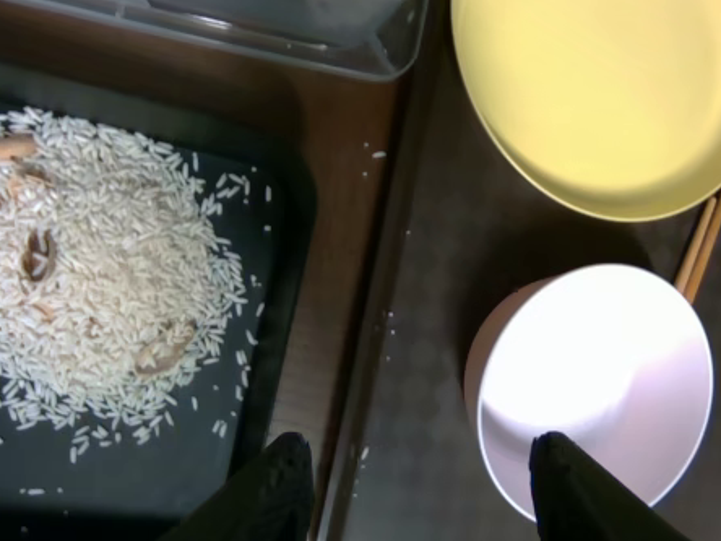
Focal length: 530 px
depth at the surface at (424,52): 23.9 centimetres
depth at the surface at (595,25): 25.3 centimetres
depth at the surface at (362,181): 24.2 centimetres
depth at the surface at (371,155): 24.2 centimetres
